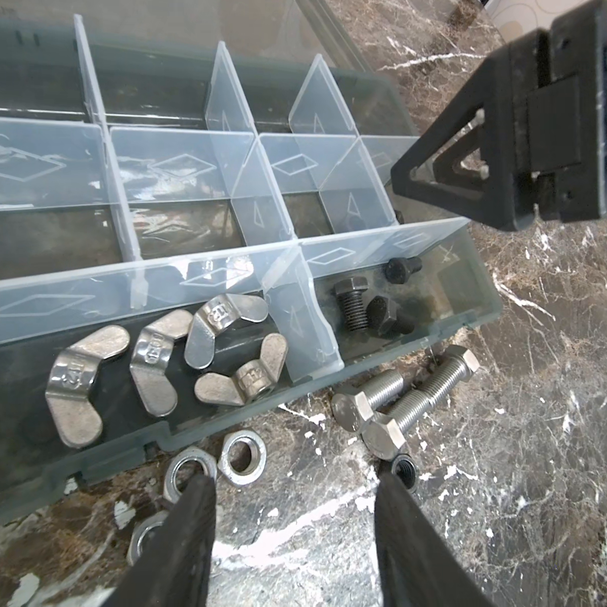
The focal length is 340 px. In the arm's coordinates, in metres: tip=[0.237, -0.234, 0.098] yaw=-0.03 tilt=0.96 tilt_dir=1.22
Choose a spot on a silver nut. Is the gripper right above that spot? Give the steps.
Silver nut: pixel (248, 437)
Going straight down, the gripper lands at: (215, 487)
Gap right in the image ≈ 0.012 m
Gap up in the image ≈ 0.021 m
Image right, in the arm's axes = (cos(yaw), sin(yaw)) = (cos(-0.03), sin(-0.03)) = (1.000, -0.030)
Image up, in the arm's axes = (-sin(yaw), cos(yaw)) = (0.030, 1.000)
Move = gap right × image right + gap up × image up = 0.012 × (1.000, -0.030) + 0.021 × (0.030, 1.000) = (0.013, 0.021) m
New position = tip + move = (0.237, -0.234) + (0.013, 0.021) = (0.250, -0.213) m
Length of the move = √(0.013² + 0.021²) = 0.025 m
Lined up (within 0.02 m)? 0.025 ≥ 0.02, so no
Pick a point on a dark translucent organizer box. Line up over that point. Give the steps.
Dark translucent organizer box: pixel (90, 192)
Going straight down, the gripper lands at: (215, 487)
Gap right in the image ≈ -0.082 m
Gap up in the image ≈ 0.135 m
Image right, in the arm's axes = (cos(yaw), sin(yaw)) = (cos(-0.03), sin(-0.03)) = (1.000, -0.030)
Image up, in the arm's axes = (-sin(yaw), cos(yaw)) = (0.030, 1.000)
Move = gap right × image right + gap up × image up = -0.082 × (1.000, -0.030) + 0.135 × (0.030, 1.000) = (-0.078, 0.137) m
New position = tip + move = (0.237, -0.234) + (-0.078, 0.137) = (0.159, -0.097) m
Length of the move = √((-0.078)² + 0.137²) = 0.158 m
Lined up to begin with (within 0.02 m)? 0.158 ≥ 0.02, so no
